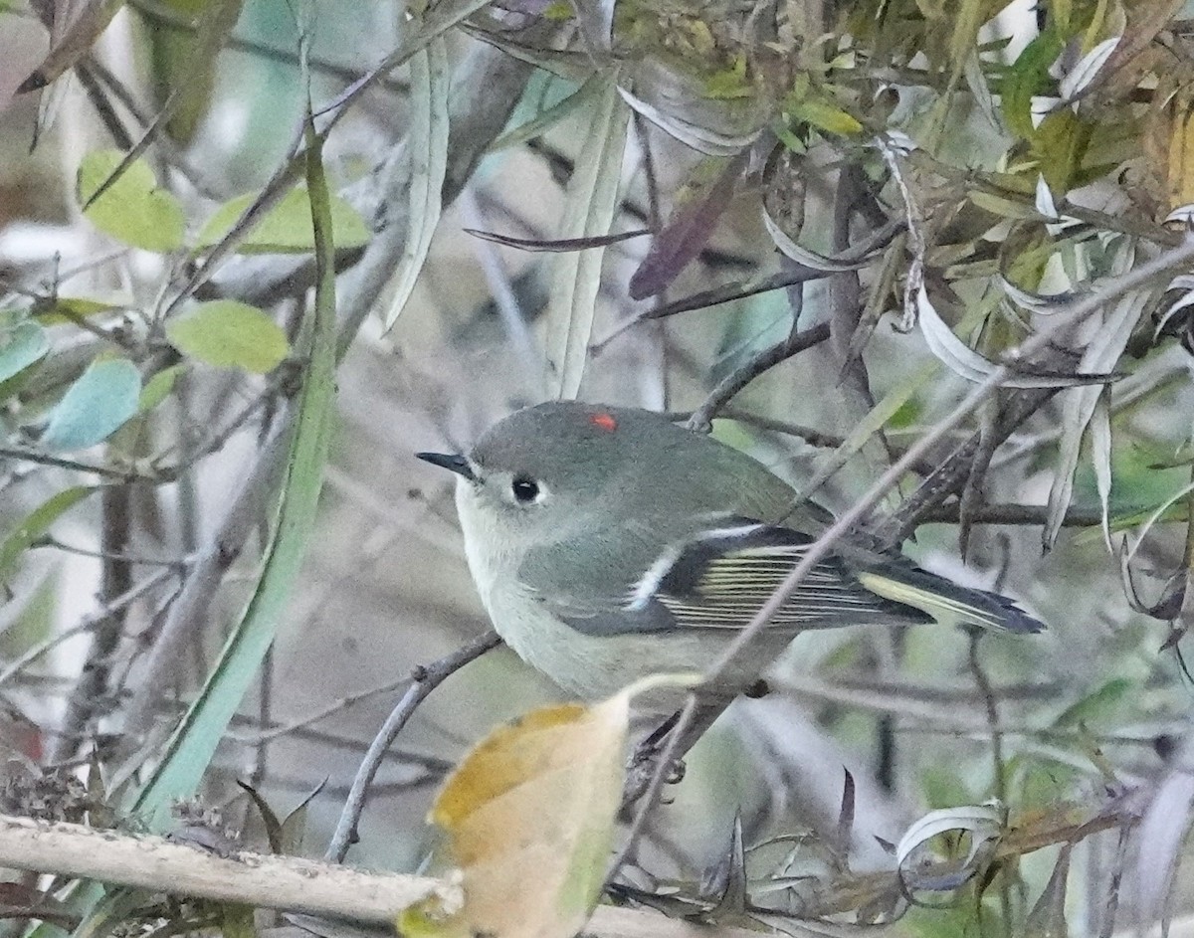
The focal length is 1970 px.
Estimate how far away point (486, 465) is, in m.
0.35
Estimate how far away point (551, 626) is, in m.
0.33
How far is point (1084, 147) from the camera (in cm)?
23.9
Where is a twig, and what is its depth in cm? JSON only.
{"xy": [354, 304], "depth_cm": 30.7}
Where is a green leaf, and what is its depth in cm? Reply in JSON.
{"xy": [281, 539], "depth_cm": 25.5}
